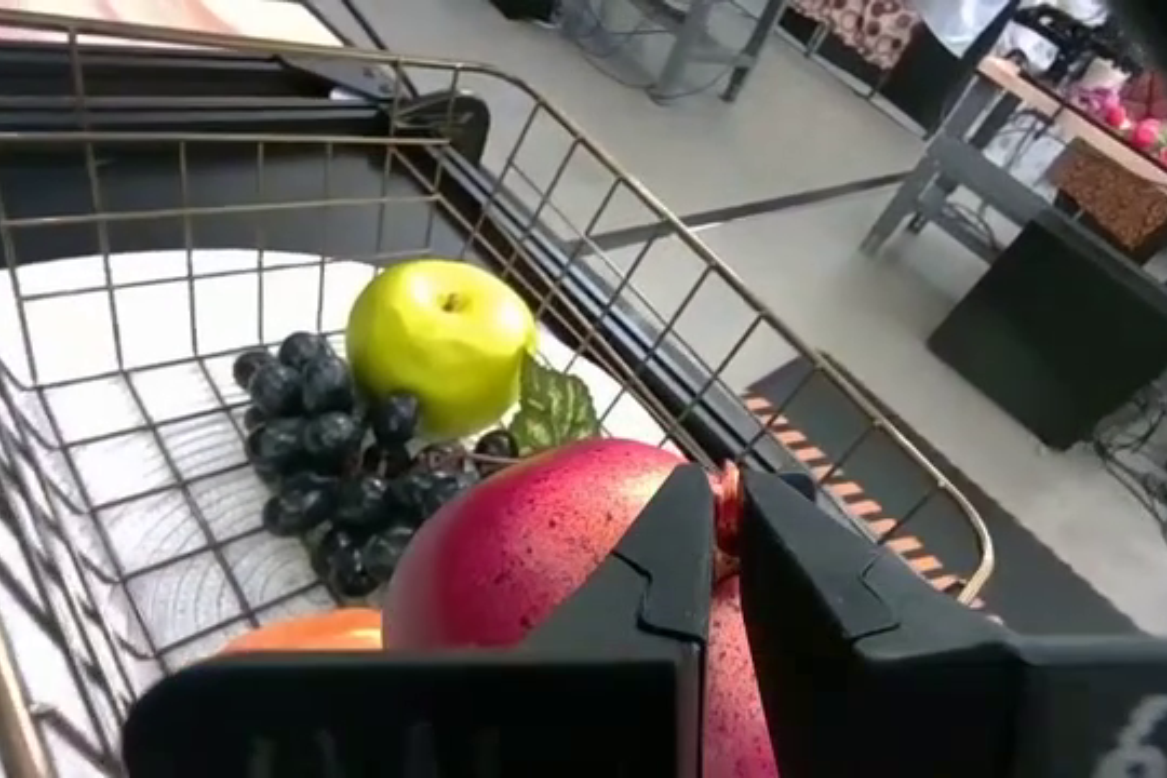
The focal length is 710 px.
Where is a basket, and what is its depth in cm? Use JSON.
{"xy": [210, 186], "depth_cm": 35.2}
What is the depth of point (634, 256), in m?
2.058
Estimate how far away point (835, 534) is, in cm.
7.9
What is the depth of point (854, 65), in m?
4.368
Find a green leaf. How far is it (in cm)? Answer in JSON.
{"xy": [556, 418], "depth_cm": 25.8}
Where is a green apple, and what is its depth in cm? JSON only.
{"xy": [441, 323], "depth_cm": 25.9}
